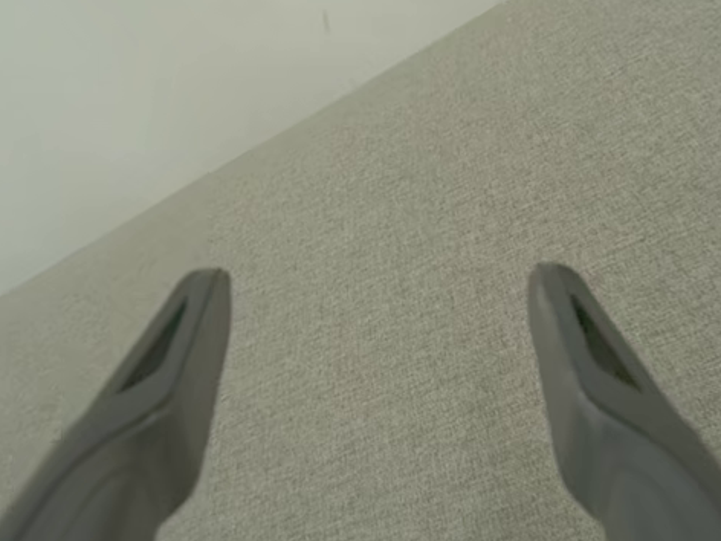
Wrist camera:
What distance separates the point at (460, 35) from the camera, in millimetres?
roughly 429 mm
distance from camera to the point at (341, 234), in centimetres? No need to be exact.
roughly 32 cm
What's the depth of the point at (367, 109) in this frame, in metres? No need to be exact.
roughly 0.42 m
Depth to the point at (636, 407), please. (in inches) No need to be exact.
roughly 3 in
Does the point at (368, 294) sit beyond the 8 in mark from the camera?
yes
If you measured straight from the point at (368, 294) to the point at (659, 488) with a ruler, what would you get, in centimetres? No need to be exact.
roughly 21 cm
